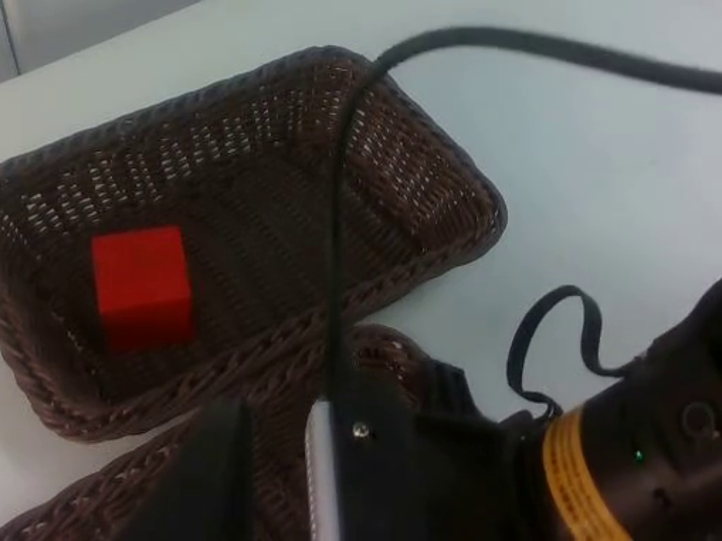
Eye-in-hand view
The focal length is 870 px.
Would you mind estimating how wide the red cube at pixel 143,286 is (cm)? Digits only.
5.1
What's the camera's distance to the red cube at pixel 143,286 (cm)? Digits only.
46.8
